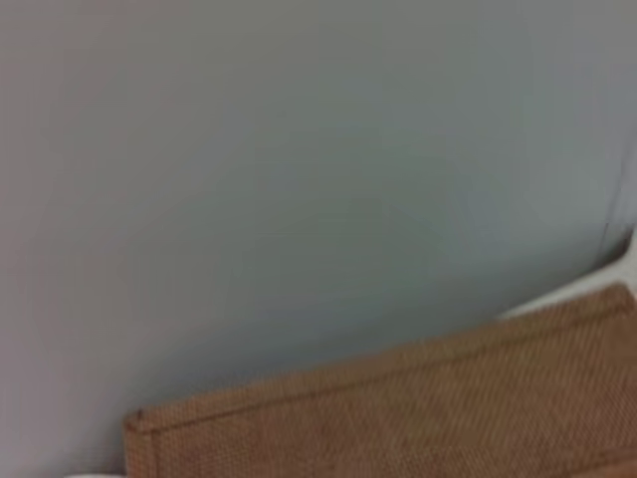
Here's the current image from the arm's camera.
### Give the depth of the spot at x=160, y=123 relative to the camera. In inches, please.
9.7 in

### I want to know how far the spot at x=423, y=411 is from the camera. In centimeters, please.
29.4 cm

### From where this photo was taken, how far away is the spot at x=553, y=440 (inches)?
11.3 in

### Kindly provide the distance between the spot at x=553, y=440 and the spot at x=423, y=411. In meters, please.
0.061 m

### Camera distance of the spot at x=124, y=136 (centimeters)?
24.4 cm

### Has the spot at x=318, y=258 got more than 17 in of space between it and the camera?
No

